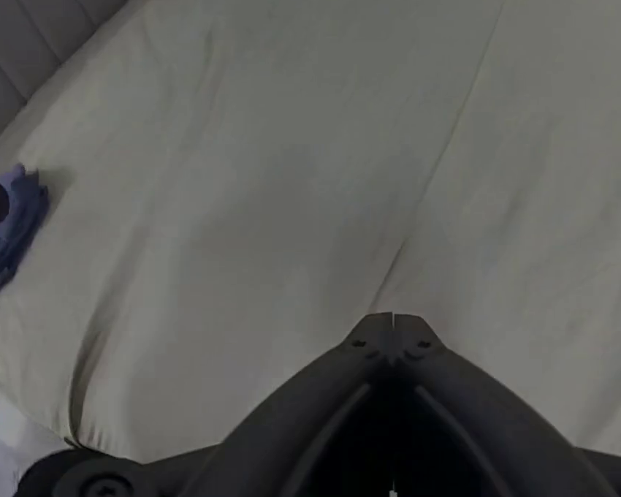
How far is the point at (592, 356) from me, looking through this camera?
Around 8.5 in
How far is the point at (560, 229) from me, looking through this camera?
Around 10.3 in
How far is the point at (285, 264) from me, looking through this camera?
Around 13.5 in
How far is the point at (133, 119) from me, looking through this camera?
Around 22.5 in
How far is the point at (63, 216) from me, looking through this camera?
Around 20.2 in
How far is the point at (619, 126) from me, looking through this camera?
Around 10.8 in
